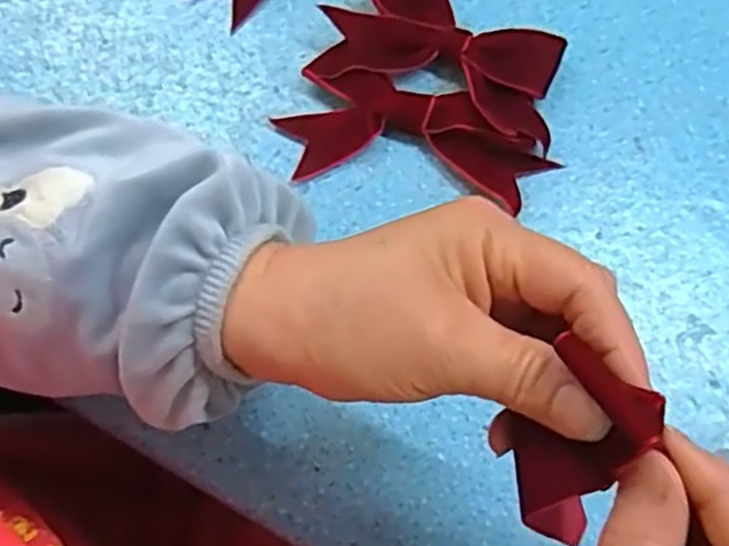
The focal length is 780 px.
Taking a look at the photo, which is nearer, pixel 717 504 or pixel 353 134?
pixel 717 504

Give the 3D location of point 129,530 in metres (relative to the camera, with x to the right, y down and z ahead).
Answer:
(-0.130, 0.143, 0.451)

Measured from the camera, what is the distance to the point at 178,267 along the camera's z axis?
24.6 centimetres

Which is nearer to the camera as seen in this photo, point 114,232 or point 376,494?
point 114,232

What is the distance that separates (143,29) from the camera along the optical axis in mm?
451

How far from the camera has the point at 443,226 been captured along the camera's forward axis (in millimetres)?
237

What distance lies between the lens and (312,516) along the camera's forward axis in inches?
13.71

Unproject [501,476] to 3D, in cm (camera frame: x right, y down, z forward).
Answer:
(6.2, 9.1, 34.8)

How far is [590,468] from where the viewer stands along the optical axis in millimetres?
222

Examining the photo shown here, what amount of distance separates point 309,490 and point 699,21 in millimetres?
336

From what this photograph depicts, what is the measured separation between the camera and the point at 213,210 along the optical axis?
0.826ft

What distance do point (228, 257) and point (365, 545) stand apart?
15.7 cm

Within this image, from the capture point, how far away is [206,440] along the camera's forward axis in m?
0.36

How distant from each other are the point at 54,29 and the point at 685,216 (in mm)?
368

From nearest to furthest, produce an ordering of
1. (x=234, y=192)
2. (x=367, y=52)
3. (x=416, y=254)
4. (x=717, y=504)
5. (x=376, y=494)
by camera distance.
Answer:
(x=717, y=504) < (x=416, y=254) < (x=234, y=192) < (x=376, y=494) < (x=367, y=52)

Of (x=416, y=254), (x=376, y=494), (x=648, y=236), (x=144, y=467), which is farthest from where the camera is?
(x=144, y=467)

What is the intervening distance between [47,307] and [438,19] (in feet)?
0.87

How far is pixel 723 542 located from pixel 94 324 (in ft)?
0.65

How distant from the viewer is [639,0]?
1.448 feet

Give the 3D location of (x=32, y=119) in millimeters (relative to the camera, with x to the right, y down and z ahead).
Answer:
(-120, -56, 289)

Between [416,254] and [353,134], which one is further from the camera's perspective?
[353,134]

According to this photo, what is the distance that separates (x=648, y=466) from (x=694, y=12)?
327mm

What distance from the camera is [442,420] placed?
0.36 meters
